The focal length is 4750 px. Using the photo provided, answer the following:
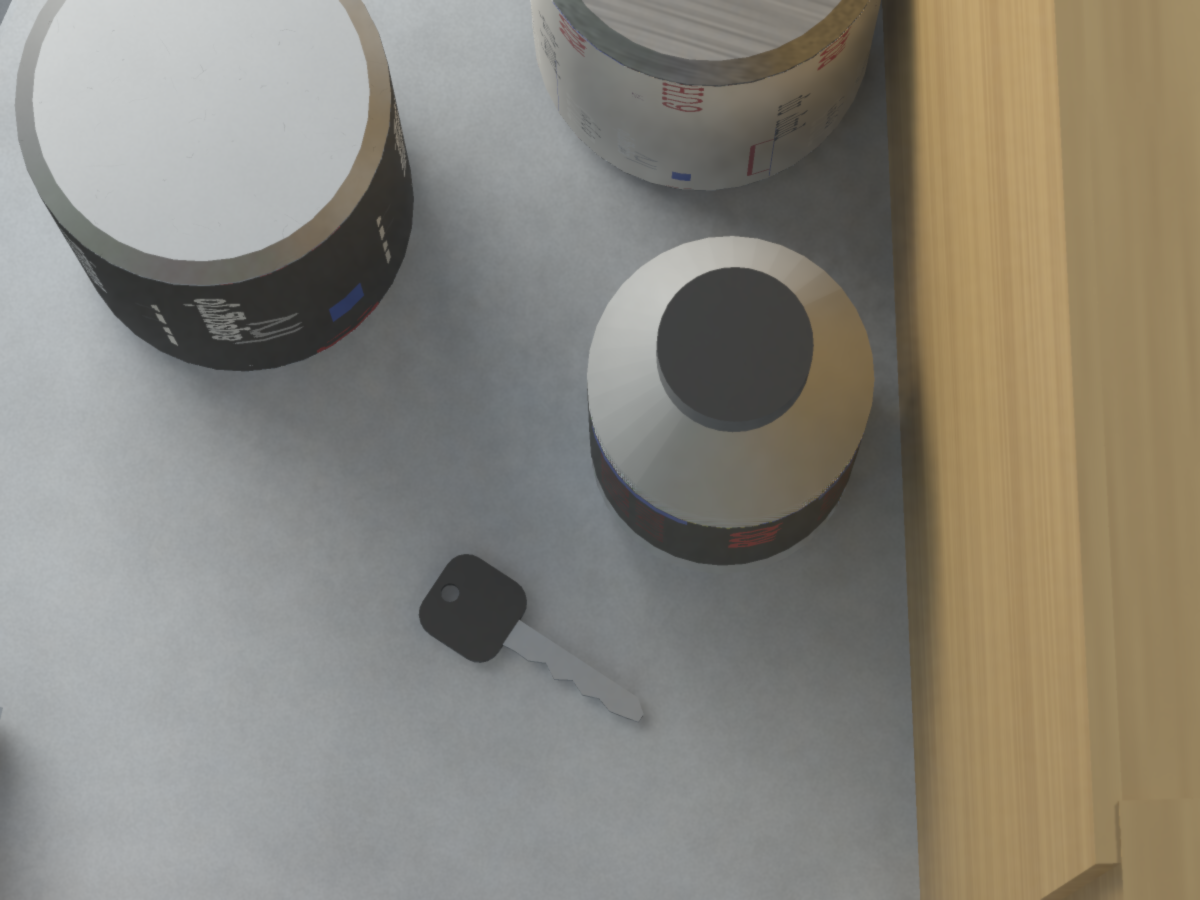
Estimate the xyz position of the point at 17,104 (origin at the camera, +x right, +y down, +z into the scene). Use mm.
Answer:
(-114, -68, 934)

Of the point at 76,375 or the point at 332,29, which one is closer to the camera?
the point at 332,29

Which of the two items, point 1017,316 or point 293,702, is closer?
point 1017,316

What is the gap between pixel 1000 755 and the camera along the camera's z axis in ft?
2.607

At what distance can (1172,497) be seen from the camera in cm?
65.1

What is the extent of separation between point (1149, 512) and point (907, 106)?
332mm

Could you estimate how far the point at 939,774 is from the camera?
0.943m

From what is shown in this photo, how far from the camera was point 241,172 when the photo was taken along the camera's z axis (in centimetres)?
92.8

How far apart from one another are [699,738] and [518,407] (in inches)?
3.23

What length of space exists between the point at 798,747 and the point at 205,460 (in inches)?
5.61

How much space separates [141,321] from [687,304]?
0.143 metres

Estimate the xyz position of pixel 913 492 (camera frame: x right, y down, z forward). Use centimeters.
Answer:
(6.6, 0.9, 99.4)

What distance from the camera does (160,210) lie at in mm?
927

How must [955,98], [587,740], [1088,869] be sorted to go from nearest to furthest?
[1088,869]
[955,98]
[587,740]

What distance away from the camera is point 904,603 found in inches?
40.36

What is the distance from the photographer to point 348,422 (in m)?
1.032

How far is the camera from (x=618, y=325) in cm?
93.9
